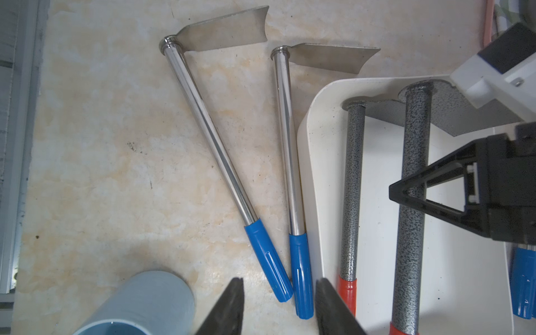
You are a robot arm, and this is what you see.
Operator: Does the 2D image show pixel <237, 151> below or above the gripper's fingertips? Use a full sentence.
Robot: In the 2D image, pixel <237, 151> is above the gripper's fingertips.
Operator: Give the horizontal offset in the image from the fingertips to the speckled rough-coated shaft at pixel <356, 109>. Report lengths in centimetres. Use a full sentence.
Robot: The left/right displacement of the speckled rough-coated shaft at pixel <356, 109> relative to the tool tip is 11 cm right.
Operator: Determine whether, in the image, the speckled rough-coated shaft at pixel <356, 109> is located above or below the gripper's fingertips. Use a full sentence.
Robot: The speckled rough-coated shaft at pixel <356, 109> appears above the gripper's fingertips in the image.
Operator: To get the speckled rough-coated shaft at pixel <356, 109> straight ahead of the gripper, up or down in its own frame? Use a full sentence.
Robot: For pointing at the speckled rough-coated shaft at pixel <356, 109>, the required vertical shift in the gripper frame is up.
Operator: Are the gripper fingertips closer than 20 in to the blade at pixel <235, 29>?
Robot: yep
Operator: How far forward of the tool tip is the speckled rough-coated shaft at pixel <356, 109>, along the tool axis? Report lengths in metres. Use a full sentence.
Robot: Along the tool axis, the speckled rough-coated shaft at pixel <356, 109> sits beyond the tool tip by 0.19 m.
